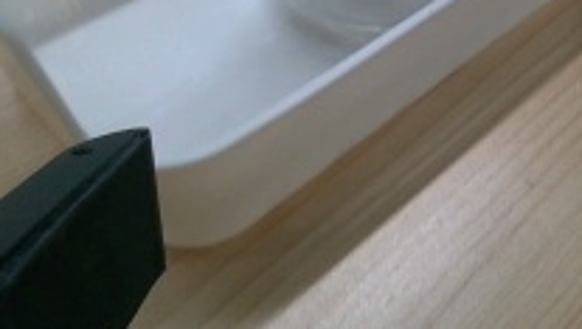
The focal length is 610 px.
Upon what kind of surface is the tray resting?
The tray is resting on a light-coloured surface with a wood grain.
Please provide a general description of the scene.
A white tray with a rounded corner stands on a pale wood-grain surface, and a transparent, rounded item is partly visible inside it. A dark gripper finger extends into view from the lower left. The image is somewhat blurred.
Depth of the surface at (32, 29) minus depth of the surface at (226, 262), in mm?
~57 mm
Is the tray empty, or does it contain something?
The tray is not empty, as a clear, rounded object is partly visible inside it.
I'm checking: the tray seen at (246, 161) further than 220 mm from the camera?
No
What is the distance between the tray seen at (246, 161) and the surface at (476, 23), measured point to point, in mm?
~91 mm
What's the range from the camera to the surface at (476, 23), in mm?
~186 mm
